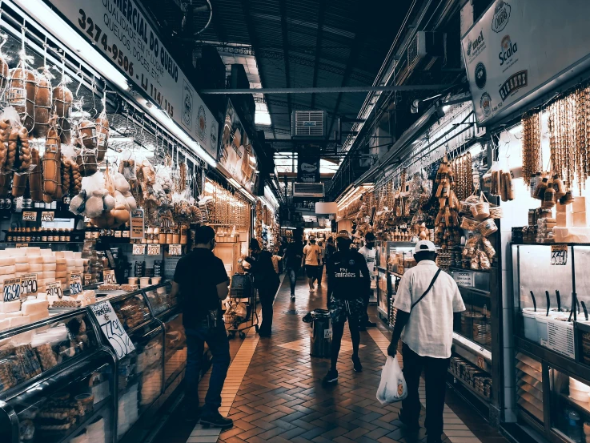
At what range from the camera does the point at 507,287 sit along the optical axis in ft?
13.6

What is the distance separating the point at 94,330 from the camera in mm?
2975

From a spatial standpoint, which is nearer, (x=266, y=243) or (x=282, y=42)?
(x=282, y=42)

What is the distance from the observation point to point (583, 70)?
113 inches

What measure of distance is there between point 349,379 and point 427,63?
13.3 ft

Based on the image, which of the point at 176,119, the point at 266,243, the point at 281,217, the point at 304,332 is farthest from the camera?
the point at 281,217

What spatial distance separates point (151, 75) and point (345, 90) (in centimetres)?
223

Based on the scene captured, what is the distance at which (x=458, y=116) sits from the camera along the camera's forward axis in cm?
556

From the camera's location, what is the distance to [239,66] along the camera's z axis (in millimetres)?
8023

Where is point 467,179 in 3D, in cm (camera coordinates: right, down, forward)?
(194, -48, 486)

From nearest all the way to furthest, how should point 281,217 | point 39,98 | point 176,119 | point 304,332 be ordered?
point 39,98
point 176,119
point 304,332
point 281,217

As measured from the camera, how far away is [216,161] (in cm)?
632

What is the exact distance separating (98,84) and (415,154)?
5467 millimetres

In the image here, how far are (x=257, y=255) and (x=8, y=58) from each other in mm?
6589

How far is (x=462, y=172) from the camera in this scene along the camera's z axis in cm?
498

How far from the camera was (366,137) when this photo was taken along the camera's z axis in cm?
1205

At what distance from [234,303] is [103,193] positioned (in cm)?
516

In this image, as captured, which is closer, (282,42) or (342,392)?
(342,392)

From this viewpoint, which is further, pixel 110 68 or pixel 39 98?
pixel 110 68

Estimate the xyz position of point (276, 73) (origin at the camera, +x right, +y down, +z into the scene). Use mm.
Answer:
(-419, -3374, 9813)

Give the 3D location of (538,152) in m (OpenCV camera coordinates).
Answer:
(1.99, -0.56, 3.51)

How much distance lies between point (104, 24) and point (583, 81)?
321 centimetres

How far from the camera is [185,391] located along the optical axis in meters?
4.53
